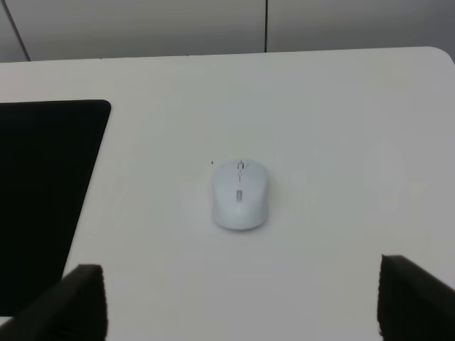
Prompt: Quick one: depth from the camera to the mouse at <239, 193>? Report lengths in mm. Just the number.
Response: 460

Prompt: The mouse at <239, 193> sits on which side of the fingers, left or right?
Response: right

